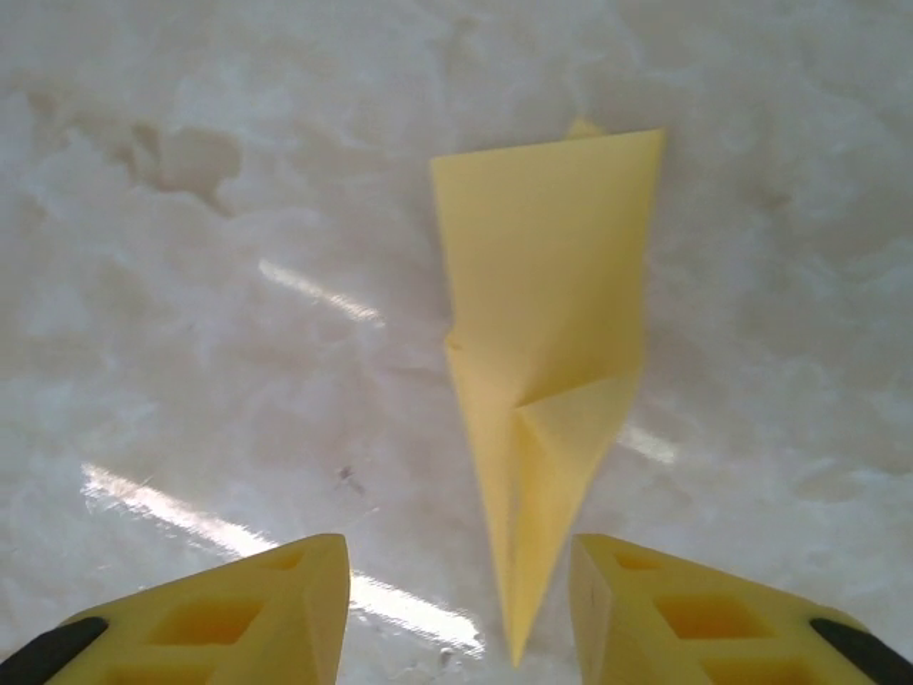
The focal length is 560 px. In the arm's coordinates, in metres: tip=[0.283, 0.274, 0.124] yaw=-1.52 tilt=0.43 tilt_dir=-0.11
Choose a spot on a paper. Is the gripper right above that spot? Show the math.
Paper: at (544, 221)
Where the gripper would land: (434, 434)
Gap right in the picture: about 0.041 m
Gap up in the picture: about 0.080 m
Picture right, in the arm's axes = (cos(yaw), sin(yaw)) = (cos(-1.52), sin(-1.52)) = (0.051, -0.999)
Picture up, in the arm's axes = (-sin(yaw), cos(yaw)) = (0.999, 0.051)
Move = gap right * picture right + gap up * picture up = 0.041 * (0.051, -0.999) + 0.080 * (0.999, 0.051) = (0.082, -0.037) m
New position = tip + move = (0.283, 0.274) + (0.082, -0.037) = (0.365, 0.237) m
Length of the move = sqrt(0.082^2 + (-0.037)^2) = 0.090 m
Lined up (within 0.02 m)? 0.090 >= 0.02, so no
